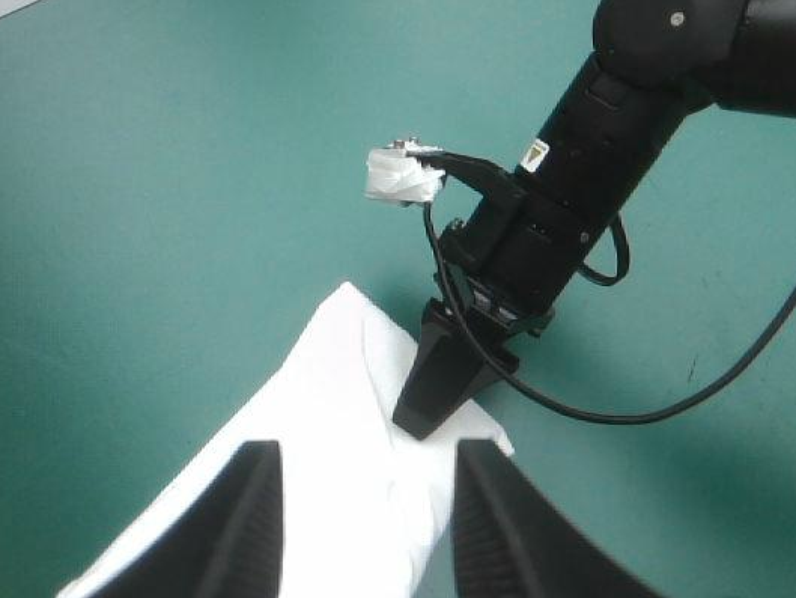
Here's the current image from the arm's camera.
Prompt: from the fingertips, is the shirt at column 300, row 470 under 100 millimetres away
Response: no

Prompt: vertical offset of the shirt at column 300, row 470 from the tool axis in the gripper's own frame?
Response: down 178 millimetres

